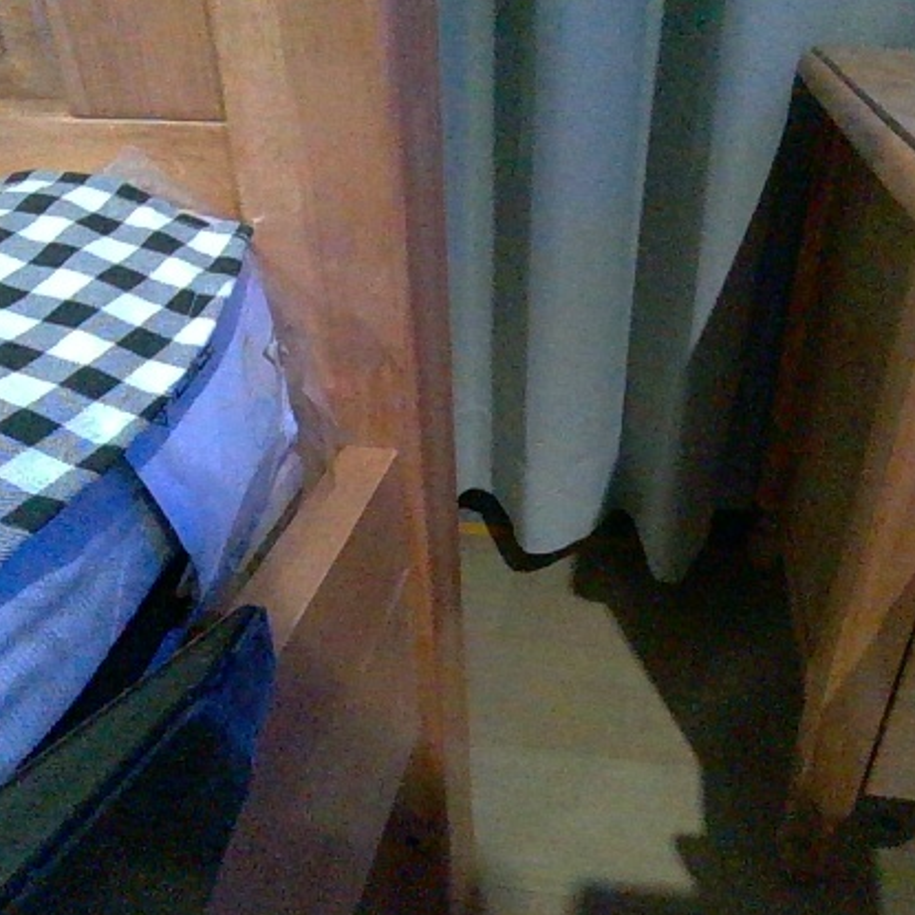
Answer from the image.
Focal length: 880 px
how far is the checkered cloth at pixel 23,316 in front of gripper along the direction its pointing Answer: 14.3 cm
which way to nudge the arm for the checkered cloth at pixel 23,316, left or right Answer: left
